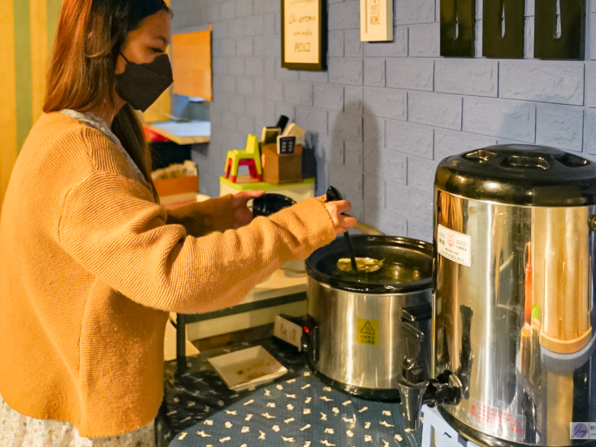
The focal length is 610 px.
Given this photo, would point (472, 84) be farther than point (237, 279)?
Yes

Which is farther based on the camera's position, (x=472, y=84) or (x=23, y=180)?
(x=472, y=84)

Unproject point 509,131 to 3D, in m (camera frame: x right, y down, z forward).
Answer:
(0.47, -0.20, 1.34)

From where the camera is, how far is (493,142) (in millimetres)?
1401

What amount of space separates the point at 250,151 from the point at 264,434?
1341 millimetres

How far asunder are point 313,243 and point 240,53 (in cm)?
199

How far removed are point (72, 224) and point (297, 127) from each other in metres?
1.34

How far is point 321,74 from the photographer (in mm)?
2190

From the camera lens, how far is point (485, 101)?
1406 millimetres

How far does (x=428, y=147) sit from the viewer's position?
164cm

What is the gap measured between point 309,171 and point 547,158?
1.48m

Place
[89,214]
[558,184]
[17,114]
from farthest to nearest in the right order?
[17,114] → [89,214] → [558,184]

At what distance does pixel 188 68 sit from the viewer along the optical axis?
359 centimetres

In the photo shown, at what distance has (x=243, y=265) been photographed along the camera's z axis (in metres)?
1.05

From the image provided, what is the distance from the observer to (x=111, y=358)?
115cm

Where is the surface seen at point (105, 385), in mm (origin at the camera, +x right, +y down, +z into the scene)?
(-362, 304, 1154)

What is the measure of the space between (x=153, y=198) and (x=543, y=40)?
0.85 meters

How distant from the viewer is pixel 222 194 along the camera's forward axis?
253cm

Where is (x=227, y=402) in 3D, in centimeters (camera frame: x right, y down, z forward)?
(-16, 40, 137)

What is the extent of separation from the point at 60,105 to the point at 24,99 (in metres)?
1.74

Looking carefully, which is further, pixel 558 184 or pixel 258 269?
pixel 258 269

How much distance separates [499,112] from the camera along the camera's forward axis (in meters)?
1.37

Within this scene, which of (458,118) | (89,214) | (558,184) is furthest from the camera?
(458,118)
